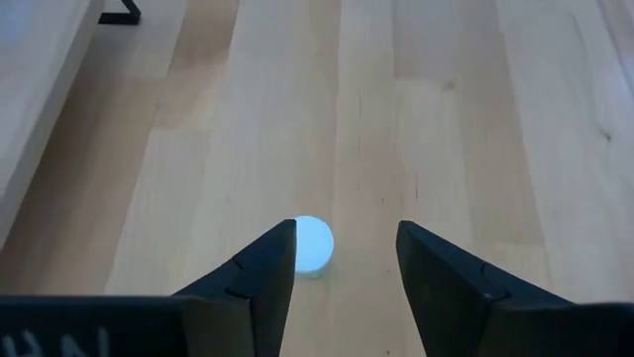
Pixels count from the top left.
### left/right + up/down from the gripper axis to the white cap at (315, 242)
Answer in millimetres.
It's 12 millimetres left and 22 millimetres down.

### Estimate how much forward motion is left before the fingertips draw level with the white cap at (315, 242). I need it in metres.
0.034 metres forward.

